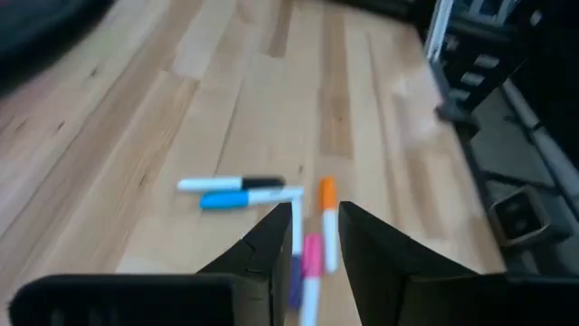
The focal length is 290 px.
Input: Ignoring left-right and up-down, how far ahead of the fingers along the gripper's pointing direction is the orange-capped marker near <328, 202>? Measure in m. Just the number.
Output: 0.132
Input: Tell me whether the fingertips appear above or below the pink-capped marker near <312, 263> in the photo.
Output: above
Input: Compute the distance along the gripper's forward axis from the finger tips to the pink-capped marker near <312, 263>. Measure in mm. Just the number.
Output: 84
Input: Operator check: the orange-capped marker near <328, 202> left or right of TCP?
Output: right
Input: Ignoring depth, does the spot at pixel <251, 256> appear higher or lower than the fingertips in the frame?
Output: lower
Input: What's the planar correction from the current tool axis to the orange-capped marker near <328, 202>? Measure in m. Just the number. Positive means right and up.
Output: 0.022, -0.061
